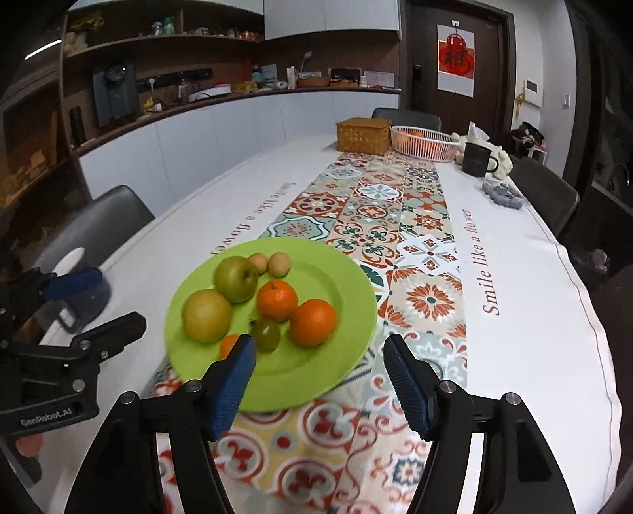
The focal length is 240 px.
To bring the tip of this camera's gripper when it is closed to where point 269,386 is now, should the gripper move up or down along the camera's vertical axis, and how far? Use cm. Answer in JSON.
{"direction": "down", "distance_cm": 5.4}

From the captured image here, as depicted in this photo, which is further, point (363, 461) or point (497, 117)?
point (497, 117)

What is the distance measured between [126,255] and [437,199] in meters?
0.63

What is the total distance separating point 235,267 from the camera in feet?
0.77

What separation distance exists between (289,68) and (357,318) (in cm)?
204.4

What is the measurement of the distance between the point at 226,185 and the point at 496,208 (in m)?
0.65

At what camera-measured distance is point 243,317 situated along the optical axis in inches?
9.52

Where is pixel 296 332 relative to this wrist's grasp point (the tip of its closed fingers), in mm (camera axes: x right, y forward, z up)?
(-21, 68, -13)

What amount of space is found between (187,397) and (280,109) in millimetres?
2017

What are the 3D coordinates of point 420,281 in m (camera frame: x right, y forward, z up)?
(0.121, 0.278, -0.011)

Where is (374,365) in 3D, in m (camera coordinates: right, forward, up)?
(0.049, 0.202, -0.083)

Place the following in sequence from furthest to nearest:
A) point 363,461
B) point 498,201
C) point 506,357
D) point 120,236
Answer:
point 498,201 > point 120,236 > point 506,357 > point 363,461

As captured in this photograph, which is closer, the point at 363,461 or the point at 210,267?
the point at 363,461

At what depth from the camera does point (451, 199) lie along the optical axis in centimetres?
45.7

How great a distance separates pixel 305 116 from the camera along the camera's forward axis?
162.4 cm

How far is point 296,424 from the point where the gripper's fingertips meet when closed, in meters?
0.09

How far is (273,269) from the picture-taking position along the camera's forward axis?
0.889 feet

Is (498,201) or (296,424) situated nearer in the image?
(296,424)

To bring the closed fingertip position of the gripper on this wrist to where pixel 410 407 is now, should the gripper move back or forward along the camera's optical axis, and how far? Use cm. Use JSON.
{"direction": "back", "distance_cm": 5.1}

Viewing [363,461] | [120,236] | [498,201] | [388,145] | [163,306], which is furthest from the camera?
[388,145]

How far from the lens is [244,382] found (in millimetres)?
97

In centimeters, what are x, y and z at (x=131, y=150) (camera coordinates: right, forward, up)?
(-76.2, 67.3, 49.1)

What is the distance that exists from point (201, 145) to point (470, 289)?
1299mm

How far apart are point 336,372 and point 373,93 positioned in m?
1.83

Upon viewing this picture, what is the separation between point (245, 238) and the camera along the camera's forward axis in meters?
0.36

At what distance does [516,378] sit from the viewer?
16.9 cm

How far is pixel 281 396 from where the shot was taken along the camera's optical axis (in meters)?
0.17
